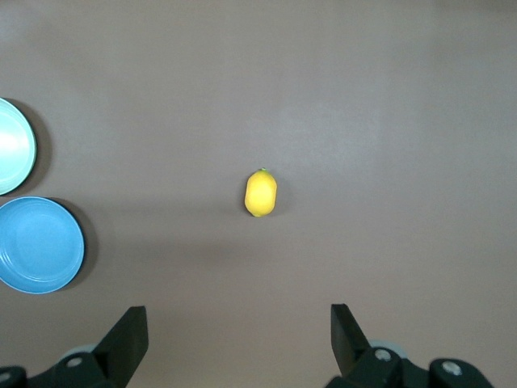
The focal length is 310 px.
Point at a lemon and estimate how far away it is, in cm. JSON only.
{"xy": [261, 187], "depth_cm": 56.9}
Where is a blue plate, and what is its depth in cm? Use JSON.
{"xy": [42, 242], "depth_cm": 63.7}
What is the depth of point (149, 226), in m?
0.640
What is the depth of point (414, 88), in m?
0.601
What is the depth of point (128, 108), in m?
0.617
